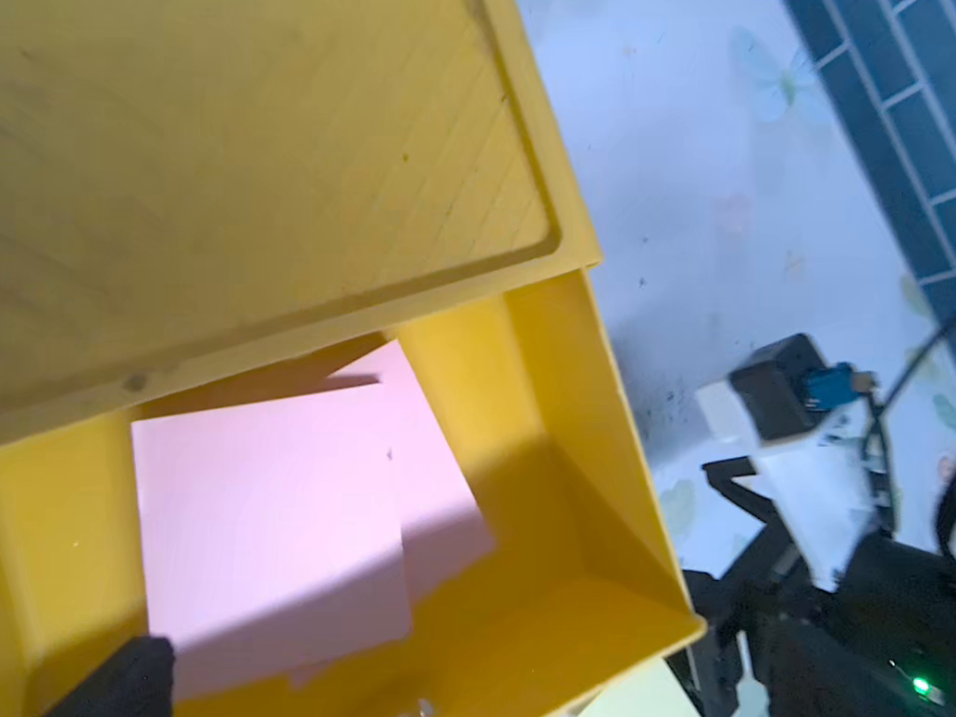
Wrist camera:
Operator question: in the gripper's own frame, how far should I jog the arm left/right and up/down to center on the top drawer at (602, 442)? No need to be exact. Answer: Right by 4 cm and down by 5 cm
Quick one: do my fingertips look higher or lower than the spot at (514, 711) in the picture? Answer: Higher
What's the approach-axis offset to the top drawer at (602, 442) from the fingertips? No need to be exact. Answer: Around 10 cm
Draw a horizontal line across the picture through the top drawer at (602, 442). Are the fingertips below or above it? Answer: Below
